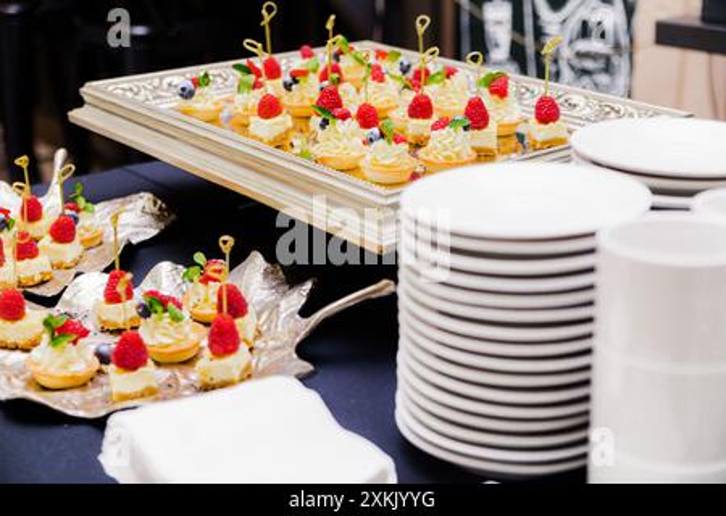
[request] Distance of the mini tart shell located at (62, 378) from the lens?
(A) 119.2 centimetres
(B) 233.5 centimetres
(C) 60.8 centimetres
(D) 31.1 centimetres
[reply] (A)
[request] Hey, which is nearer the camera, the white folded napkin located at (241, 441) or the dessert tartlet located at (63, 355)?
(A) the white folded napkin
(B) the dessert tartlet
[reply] (A)
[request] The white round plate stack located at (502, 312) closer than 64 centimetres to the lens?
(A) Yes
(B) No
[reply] (B)
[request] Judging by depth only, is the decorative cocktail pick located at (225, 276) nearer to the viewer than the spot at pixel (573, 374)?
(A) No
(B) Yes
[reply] (A)
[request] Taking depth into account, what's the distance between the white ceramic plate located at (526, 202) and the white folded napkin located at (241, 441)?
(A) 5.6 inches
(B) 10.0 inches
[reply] (B)
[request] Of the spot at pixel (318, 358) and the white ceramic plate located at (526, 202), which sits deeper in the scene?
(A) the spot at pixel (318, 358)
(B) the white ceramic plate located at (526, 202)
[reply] (A)
